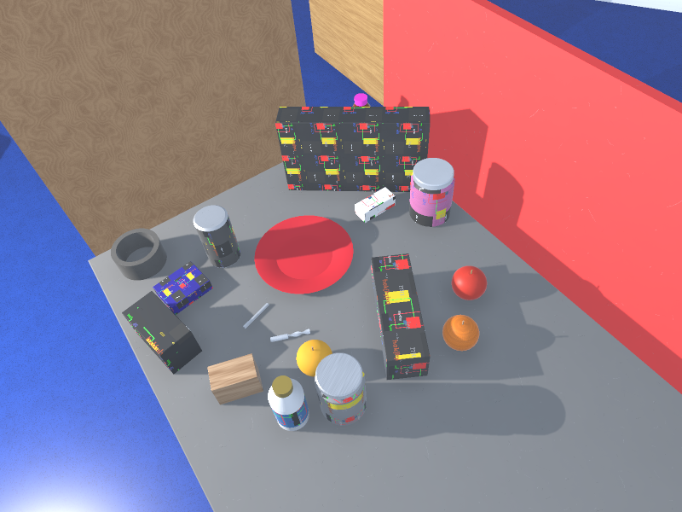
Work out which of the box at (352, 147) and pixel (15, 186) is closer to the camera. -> box at (352, 147)
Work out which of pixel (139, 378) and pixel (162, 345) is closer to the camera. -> pixel (162, 345)
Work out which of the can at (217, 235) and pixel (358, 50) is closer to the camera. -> can at (217, 235)
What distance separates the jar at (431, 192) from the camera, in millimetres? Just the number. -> 1033
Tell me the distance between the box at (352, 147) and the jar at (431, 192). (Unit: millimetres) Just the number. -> 190
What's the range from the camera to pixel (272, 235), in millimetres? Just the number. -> 1113
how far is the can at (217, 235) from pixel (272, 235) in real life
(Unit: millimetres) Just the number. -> 138
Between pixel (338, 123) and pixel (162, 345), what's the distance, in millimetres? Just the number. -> 525
